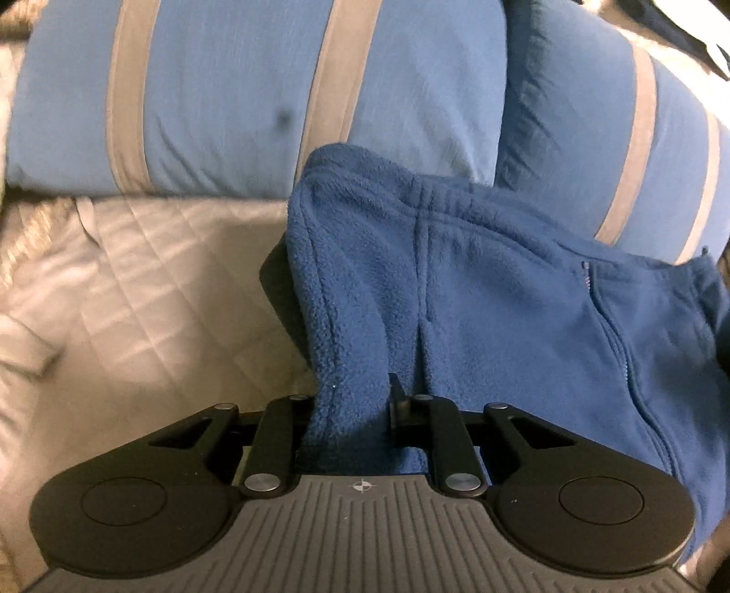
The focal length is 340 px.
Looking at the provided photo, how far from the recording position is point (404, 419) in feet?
0.32

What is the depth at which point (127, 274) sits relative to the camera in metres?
0.23

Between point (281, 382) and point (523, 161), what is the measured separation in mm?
330

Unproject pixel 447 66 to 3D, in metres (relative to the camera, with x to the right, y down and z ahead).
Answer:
(0.073, -0.223, 0.251)

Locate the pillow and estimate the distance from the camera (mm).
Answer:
[228, 91], 223 mm

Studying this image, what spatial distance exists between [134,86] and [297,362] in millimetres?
271

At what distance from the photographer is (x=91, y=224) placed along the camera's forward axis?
238mm

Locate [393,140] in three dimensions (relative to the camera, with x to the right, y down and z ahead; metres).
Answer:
(0.022, -0.150, 0.281)

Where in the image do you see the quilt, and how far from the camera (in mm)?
[137, 297], 218 mm

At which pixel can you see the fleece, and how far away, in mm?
(502, 310), 197 mm

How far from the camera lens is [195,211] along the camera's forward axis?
28.5 centimetres

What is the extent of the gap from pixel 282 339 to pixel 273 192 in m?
0.16

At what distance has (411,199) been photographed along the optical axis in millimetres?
187

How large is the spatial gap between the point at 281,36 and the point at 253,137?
3.74 inches

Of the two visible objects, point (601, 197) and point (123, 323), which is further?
point (601, 197)

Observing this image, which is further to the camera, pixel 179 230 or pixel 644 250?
pixel 644 250

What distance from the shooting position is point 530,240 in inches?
8.35

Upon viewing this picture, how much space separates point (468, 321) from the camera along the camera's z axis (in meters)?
0.18

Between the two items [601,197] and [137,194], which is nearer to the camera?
[137,194]

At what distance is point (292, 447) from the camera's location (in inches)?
2.86
